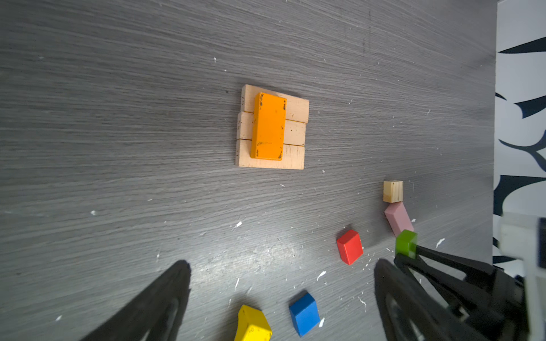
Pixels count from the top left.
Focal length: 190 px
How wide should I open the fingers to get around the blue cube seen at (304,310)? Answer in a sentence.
The true width of the blue cube seen at (304,310) is 3.3 cm.
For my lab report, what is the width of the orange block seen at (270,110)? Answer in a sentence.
A gripper closing on the orange block seen at (270,110) needs an opening of about 3.0 cm.
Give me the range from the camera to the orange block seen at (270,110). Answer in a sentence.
From where the picture was taken, the orange block seen at (270,110) is about 18.2 cm away.
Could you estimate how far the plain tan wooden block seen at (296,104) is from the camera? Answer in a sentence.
The distance between the camera and the plain tan wooden block seen at (296,104) comes out to 21.0 cm.
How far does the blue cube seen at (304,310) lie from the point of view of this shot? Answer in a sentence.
Looking through the camera, the blue cube seen at (304,310) is about 21.9 cm away.
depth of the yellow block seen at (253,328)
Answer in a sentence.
The yellow block seen at (253,328) has a depth from the camera of 17.7 cm.
